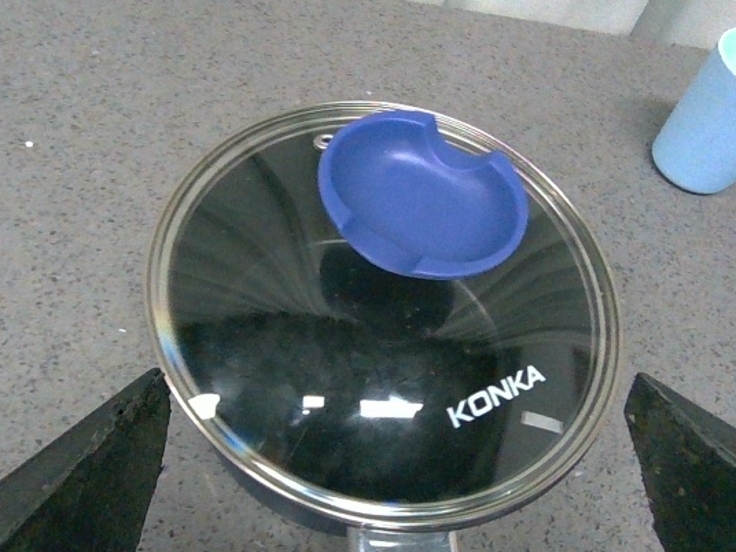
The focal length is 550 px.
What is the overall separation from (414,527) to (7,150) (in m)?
0.298

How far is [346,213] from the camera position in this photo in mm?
147

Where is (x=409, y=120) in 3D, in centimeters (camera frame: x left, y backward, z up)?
(-1.3, -16.9, 4.7)

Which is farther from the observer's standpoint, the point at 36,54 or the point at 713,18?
the point at 713,18

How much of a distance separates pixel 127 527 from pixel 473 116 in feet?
1.178

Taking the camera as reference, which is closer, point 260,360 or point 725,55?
point 260,360

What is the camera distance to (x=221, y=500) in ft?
0.729

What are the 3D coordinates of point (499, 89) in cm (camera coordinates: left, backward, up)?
(-9.6, -41.1, 13.7)

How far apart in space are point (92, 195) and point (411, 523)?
0.244 meters

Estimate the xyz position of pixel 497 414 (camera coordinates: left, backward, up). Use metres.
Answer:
(-0.040, -0.170, -0.043)

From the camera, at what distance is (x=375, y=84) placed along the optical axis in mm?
388

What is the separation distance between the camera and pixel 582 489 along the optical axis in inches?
10.03

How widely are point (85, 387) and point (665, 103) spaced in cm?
45.1

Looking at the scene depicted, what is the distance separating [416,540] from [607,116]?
0.365 metres

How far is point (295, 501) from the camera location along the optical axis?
0.491ft

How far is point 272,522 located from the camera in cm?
22.1

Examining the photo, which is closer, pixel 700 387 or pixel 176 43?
pixel 700 387

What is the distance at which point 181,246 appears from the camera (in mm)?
190

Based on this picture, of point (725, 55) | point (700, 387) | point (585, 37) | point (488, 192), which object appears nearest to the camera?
point (488, 192)

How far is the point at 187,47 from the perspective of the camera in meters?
0.375

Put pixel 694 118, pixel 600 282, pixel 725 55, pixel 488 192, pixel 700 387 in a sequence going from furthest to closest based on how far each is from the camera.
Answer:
pixel 694 118 > pixel 725 55 > pixel 700 387 > pixel 600 282 > pixel 488 192

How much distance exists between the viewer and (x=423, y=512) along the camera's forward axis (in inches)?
6.00

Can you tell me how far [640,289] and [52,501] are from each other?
33.4cm
